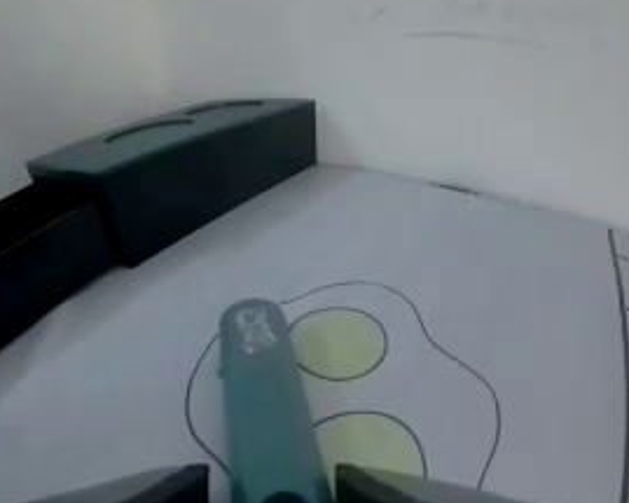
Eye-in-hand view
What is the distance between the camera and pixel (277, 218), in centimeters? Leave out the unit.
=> 26
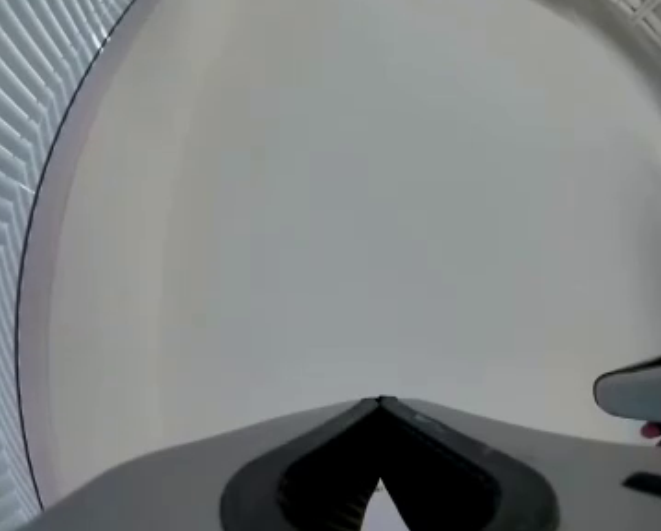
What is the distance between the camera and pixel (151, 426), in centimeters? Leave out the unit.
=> 41
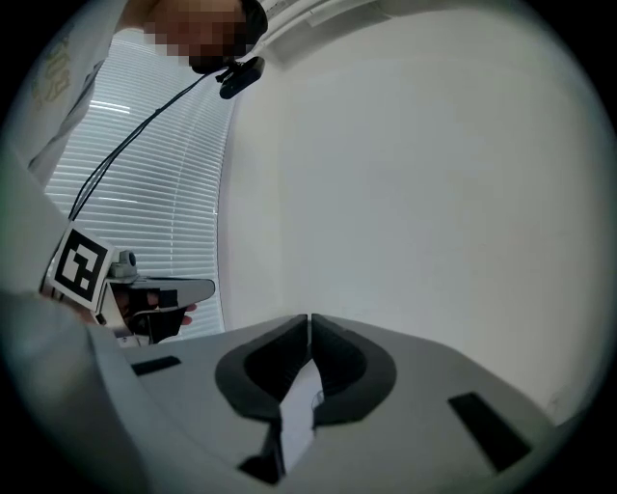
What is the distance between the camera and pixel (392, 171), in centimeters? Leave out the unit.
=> 40
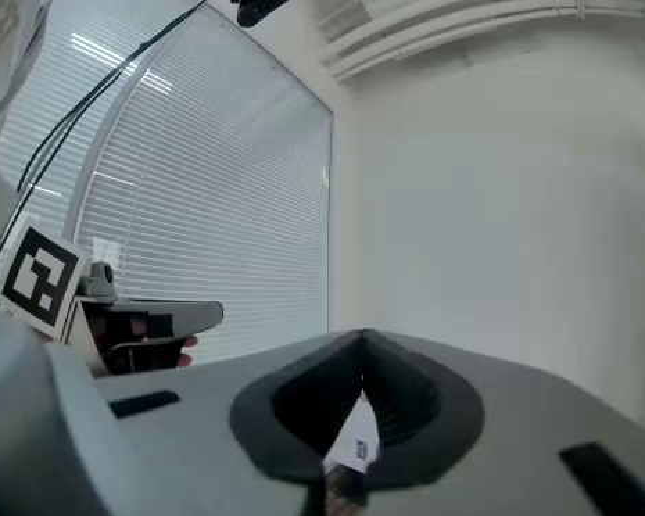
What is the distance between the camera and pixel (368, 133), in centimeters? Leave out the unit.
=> 142
